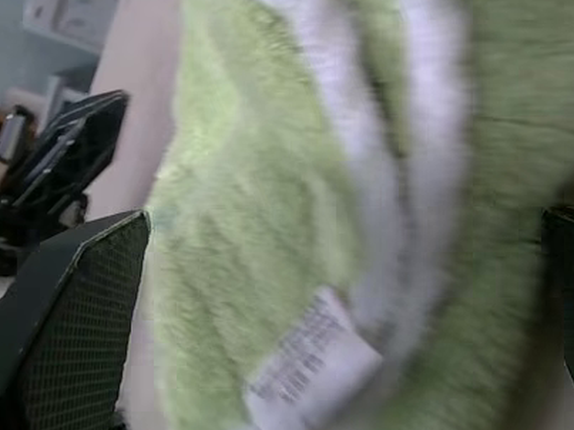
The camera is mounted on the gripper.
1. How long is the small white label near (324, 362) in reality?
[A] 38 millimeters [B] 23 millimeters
[B] 23 millimeters
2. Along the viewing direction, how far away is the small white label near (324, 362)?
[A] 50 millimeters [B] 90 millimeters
[B] 90 millimeters
